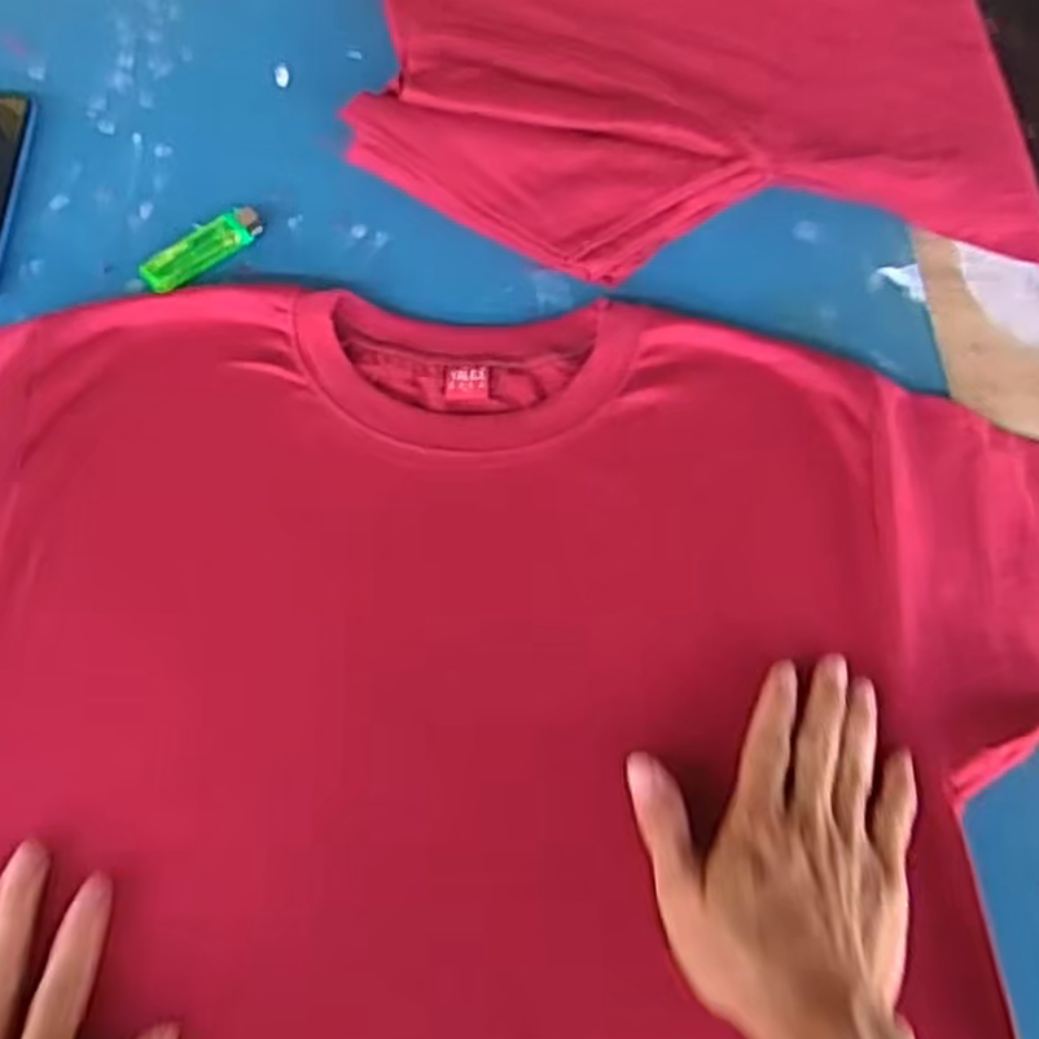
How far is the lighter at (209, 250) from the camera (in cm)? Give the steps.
Opposite edges: (144, 290), (259, 212)
Physical size ~ 8.4 cm
Size in the image = sqrt((259 - 144)**2 + (290 - 212)**2) = 139 px
Focal length ~ 1020 px
Depth = focal length * physical size / size in the image = 1020 * 8.4 / 139 = 61.6 cm
